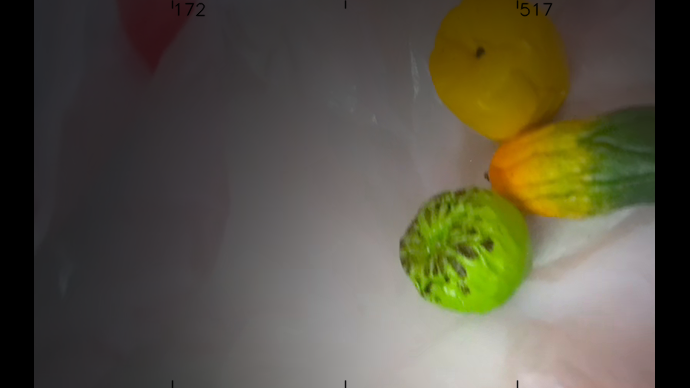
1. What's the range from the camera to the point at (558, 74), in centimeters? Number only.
28.9
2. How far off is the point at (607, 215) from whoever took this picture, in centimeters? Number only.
27.9
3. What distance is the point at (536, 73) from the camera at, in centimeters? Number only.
28.2
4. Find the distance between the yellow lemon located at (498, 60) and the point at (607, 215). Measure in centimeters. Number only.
10.1
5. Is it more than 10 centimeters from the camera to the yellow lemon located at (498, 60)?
Yes
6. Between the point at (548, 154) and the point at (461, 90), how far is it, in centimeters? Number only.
5.8
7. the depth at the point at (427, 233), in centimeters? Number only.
28.2
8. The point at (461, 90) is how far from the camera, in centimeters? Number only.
29.2
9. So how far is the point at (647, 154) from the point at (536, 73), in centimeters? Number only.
7.3
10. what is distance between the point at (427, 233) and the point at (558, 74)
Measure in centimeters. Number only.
11.1
